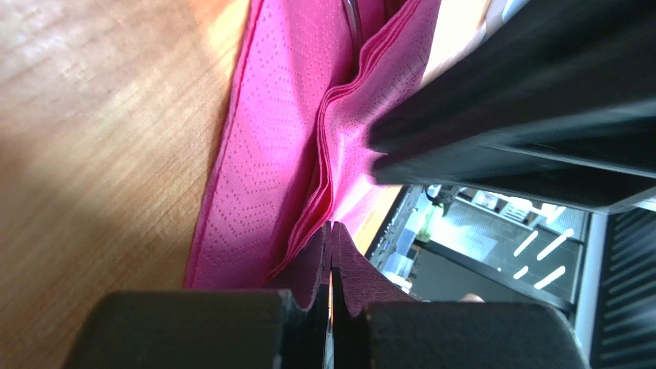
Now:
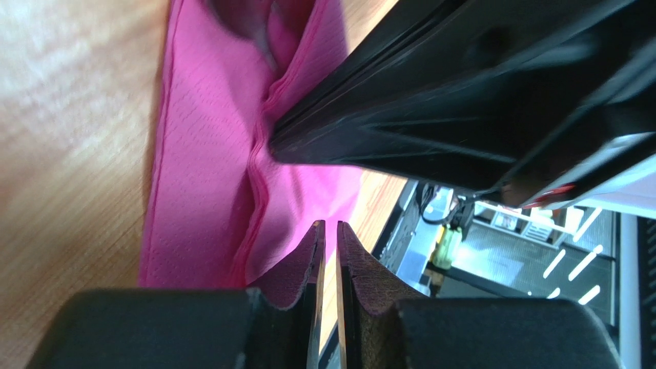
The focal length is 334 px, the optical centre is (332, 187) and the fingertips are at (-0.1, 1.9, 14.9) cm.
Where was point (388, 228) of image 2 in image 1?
[396, 203]
